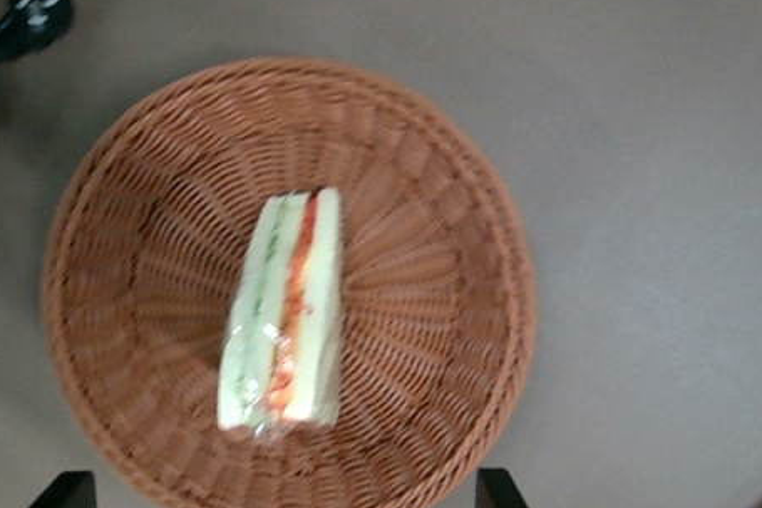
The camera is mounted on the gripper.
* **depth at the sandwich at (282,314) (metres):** 0.339
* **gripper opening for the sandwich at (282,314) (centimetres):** 5.9
